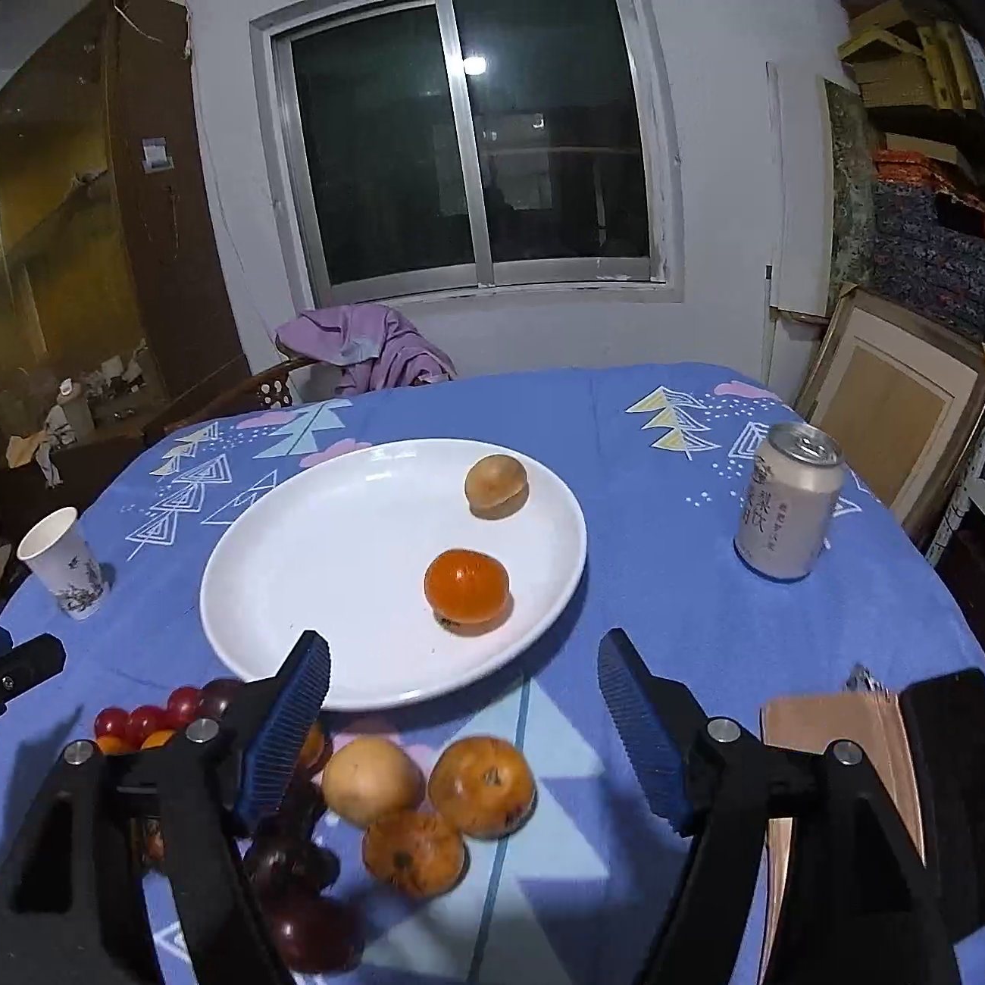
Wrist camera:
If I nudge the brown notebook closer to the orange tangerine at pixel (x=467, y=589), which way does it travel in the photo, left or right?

left

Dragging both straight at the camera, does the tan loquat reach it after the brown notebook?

yes

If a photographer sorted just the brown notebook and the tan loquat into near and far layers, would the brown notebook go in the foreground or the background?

the foreground

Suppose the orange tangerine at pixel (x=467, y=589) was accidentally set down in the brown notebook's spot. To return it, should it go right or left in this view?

left

